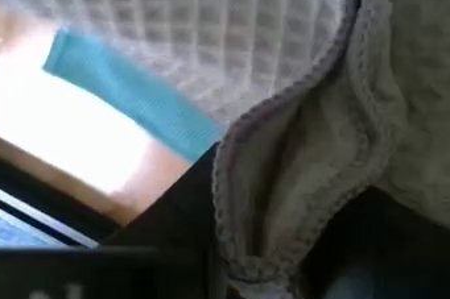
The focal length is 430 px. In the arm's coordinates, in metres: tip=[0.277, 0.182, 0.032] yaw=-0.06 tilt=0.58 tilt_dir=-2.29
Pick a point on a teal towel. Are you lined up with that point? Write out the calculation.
Teal towel: at (82, 61)
Where the gripper would land: (299, 73)
Error right in the image: about -0.089 m
Error up in the image: about -0.025 m (measured parallel to the ground, though from here the point appears above the landing spot)
Image right, in the arm's axes = (cos(yaw), sin(yaw)) = (cos(-0.06), sin(-0.06)) = (0.998, -0.060)
Image up, in the arm's axes = (-sin(yaw), cos(yaw)) = (0.060, 0.998)
Move = error right * image right + error up * image up = -0.089 * (0.998, -0.060) + (-0.025) * (0.060, 0.998) = (-0.090, -0.020) m
Target = tip + move = (0.277, 0.182) + (-0.090, -0.020) = (0.187, 0.162) m
Distance to move = sqrt((-0.090)^2 + (-0.020)^2) = 0.092 m
Lined up (within 0.02 m)? 0.092 >= 0.02, so no
